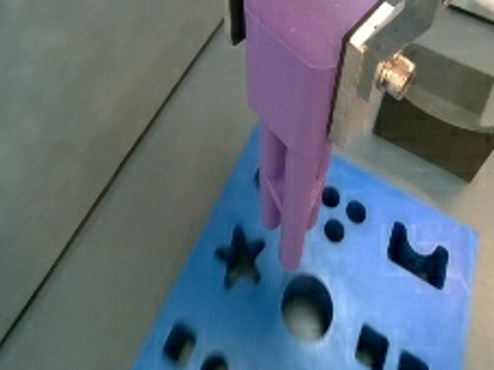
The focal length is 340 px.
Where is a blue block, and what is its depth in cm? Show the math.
Location: (388, 277)
Endpoints: (183, 271), (468, 307)
Apparent span = sqrt((468 - 183)**2 + (307 - 271)**2) = 287 px
Physical span ~ 24.0 cm
Distance from the camera = focal length * physical span / apparent span = 340 * 24.0 / 287 = 28.4 cm
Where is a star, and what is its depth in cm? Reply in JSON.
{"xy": [240, 255], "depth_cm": 34.0}
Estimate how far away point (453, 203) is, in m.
0.377
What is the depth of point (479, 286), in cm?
33.7
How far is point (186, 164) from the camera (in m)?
0.400
